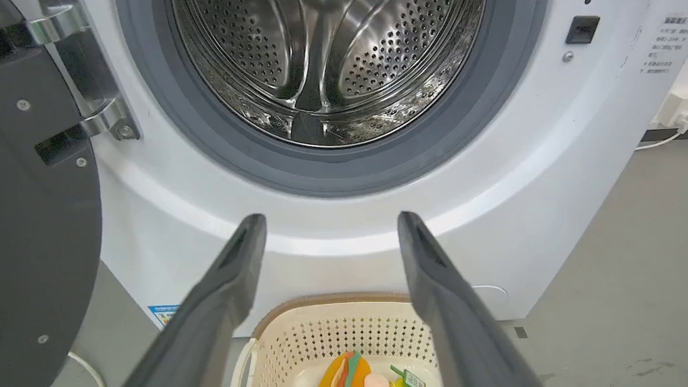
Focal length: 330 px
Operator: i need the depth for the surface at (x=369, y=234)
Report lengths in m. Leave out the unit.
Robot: 0.416
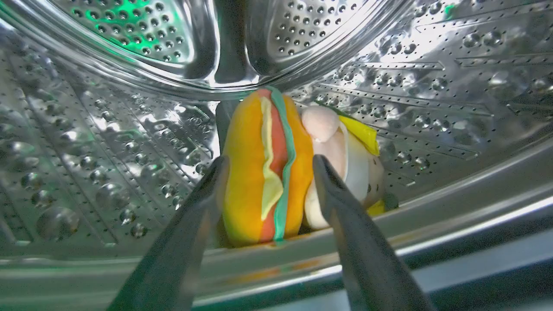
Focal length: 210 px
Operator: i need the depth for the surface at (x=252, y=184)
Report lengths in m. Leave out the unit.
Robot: 0.127
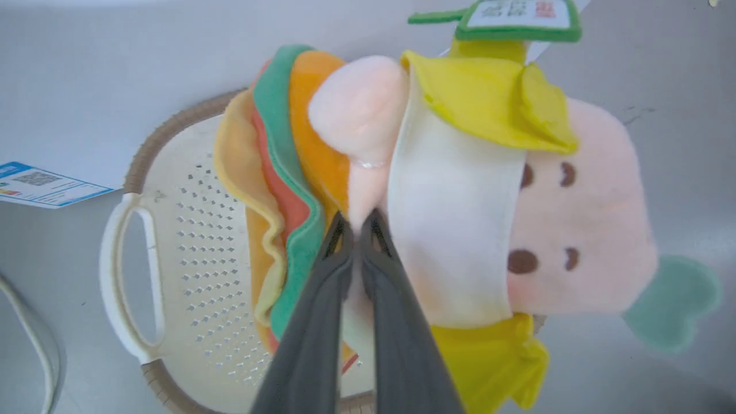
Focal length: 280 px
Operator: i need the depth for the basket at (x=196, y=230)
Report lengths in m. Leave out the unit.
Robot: 0.247
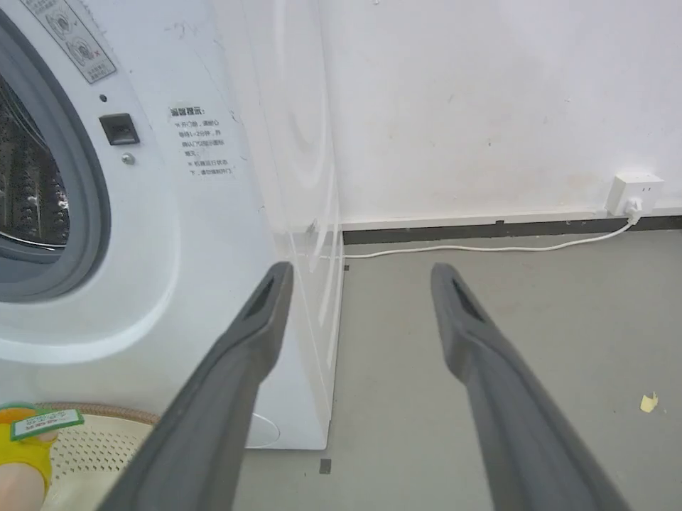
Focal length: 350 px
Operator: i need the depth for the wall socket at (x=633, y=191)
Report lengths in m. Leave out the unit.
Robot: 0.762
